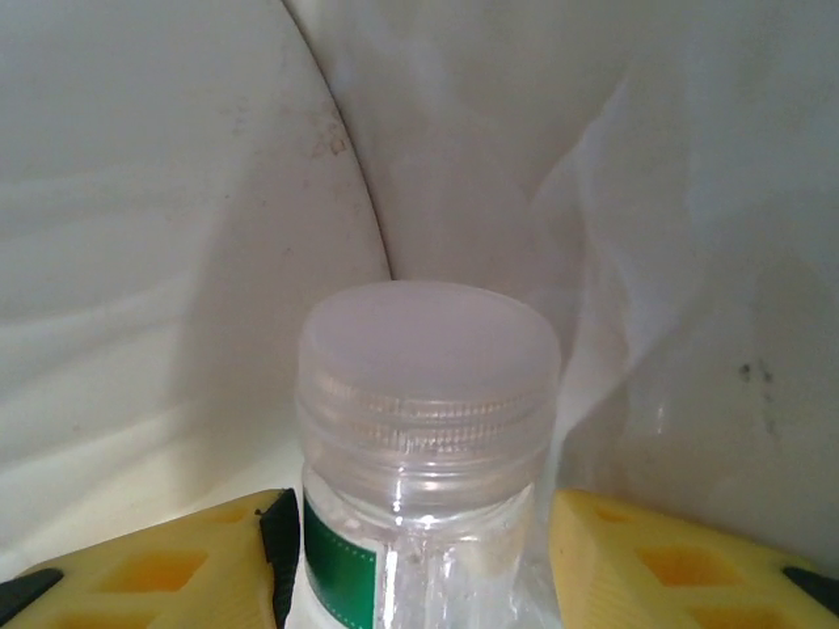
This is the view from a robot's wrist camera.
the white cap at (426,379) - width ... 0.041 m
distance from camera to the white cap at (426,379) ... 0.077 m
